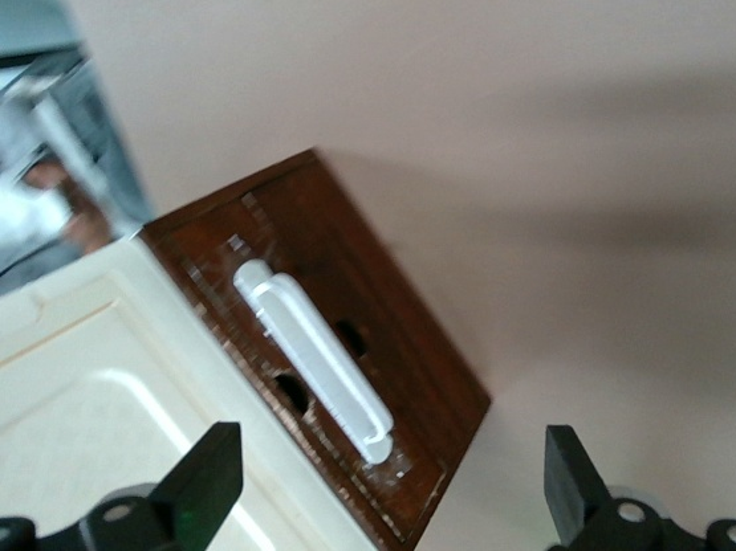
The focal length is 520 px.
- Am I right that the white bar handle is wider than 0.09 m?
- No.
